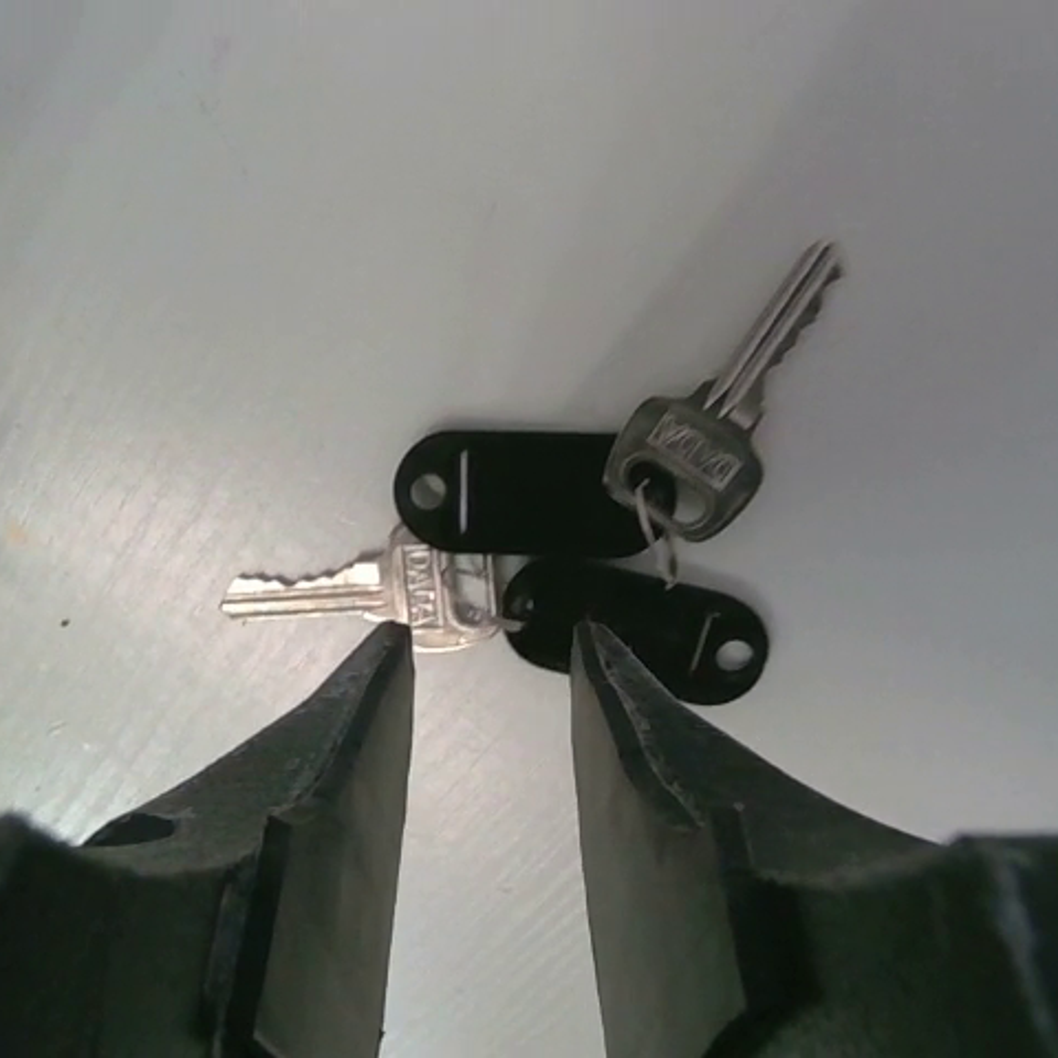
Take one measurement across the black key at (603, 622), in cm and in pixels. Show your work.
Real size ≈ 4.8 cm
Edges: (503, 598), (764, 662)
Size in the image = √((764 - 503)² + (662 - 598)²) = 269 px
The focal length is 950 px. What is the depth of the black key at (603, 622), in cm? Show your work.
Depth = focal length · real size / size in the image = 950 · 4.8 / 269 = 17.0 cm
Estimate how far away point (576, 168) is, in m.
0.153
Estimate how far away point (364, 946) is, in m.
0.095
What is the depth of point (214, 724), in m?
0.188
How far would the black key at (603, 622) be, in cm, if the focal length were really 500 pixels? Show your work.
Depth = focal length · real size / size in the image = 500 · 4.8 / 269 = 8.9 cm
